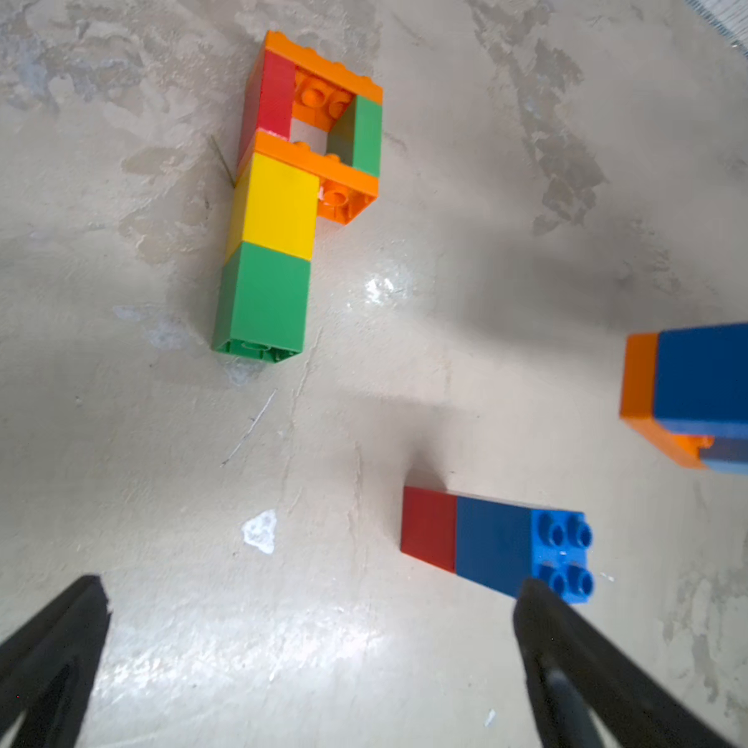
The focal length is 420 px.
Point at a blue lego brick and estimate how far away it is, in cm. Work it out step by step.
Position in the image: (742, 378)
Edge pixels: (734, 324), (745, 439)
Apparent size = √((745 − 734)² + (439 − 324)²) = 116 px
True size ≈ 3.4 cm
Depth = focal length × true size / apparent size = 420 × 3.4 / 116 = 12.3 cm
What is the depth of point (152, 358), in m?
0.178
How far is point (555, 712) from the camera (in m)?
0.082
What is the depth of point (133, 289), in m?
0.178
